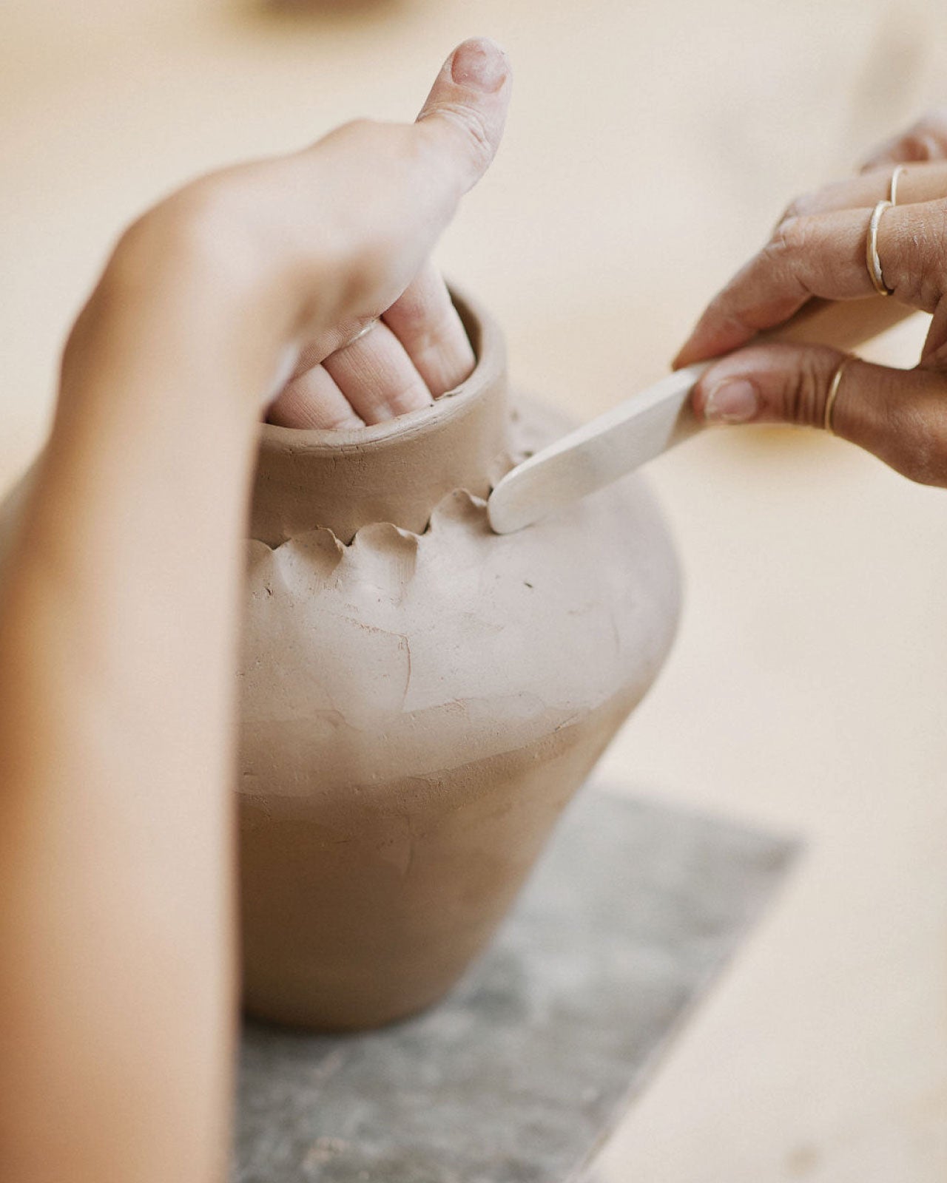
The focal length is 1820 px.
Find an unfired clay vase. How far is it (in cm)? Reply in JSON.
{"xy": [423, 690], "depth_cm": 39.6}
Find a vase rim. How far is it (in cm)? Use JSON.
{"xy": [411, 419], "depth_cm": 39.7}
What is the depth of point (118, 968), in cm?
28.9
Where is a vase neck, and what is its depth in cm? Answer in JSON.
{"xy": [388, 457], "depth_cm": 39.7}
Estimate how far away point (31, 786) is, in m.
0.290
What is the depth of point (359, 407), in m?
0.413
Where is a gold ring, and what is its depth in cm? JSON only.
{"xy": [874, 250], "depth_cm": 39.3}
